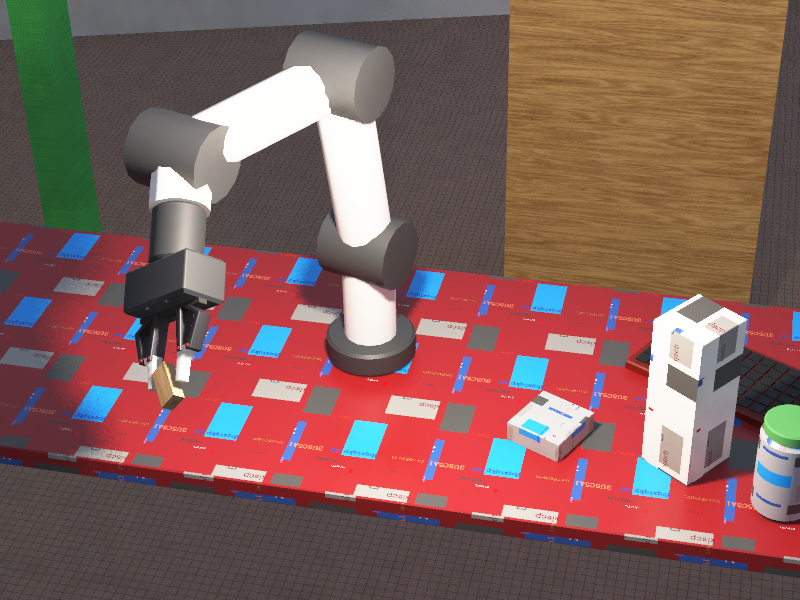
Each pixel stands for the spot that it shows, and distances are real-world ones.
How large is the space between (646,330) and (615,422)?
0.213m

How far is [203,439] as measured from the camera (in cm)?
192.4

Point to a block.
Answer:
(167,386)

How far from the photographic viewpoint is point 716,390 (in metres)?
1.778

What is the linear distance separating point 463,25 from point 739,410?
3490 mm

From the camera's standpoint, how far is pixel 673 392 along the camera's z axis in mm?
1782

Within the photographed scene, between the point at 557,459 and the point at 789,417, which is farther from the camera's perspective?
the point at 557,459

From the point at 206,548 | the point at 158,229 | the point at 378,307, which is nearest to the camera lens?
the point at 158,229

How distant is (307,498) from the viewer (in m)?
1.848

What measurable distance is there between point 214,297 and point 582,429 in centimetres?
51.8

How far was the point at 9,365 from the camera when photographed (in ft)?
6.773

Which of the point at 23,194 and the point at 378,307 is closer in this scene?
the point at 378,307

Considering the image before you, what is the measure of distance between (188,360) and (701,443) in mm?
619

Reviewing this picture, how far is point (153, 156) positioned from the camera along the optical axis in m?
1.718

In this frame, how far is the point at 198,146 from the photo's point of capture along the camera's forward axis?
1694mm

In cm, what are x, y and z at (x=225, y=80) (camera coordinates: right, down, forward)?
(-56.5, -71.1, 491.6)

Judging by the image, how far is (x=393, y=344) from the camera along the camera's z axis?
2.027 metres

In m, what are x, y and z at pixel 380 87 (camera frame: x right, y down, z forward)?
(-0.023, -0.250, 1.789)
